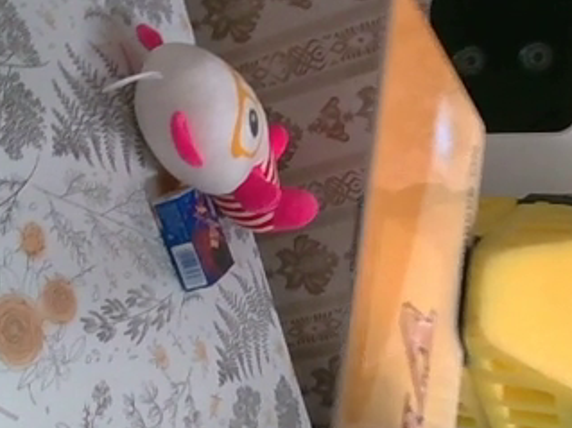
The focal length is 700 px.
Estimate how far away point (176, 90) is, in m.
0.487
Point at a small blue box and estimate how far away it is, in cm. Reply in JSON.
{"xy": [187, 217], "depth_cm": 52.7}
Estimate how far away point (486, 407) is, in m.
0.139
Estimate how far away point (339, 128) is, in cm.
72.1
